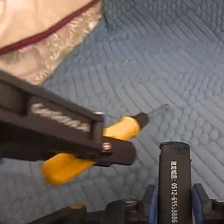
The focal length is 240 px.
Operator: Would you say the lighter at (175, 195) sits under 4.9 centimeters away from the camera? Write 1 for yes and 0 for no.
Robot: 0
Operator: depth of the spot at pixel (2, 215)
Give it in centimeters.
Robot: 22.0 centimeters.
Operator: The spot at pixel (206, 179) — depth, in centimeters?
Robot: 19.7 centimeters.
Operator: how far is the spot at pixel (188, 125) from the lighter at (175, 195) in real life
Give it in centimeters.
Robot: 13.8 centimeters.
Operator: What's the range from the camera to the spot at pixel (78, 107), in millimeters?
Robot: 114 millimeters.
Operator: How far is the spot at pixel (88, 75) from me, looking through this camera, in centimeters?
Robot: 34.0 centimeters.
